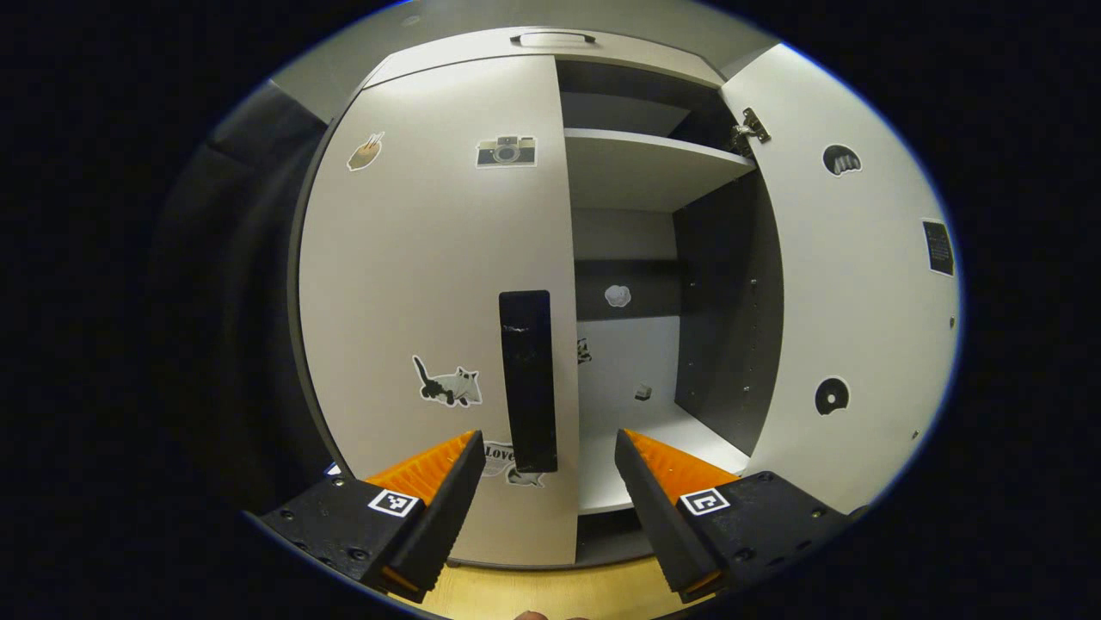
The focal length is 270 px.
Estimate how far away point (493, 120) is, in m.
0.168
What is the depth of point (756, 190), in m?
0.219
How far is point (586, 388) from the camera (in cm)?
48.1
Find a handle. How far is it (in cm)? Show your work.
Pixel: (525, 304)
Edges: (505, 383), (553, 380)
Apparent size = √((553 - 505)² + (383 - 380)²) = 48 px
True size ≈ 2.8 cm
Depth = focal length × true size / apparent size = 270 × 2.8 / 48 = 15.8 cm
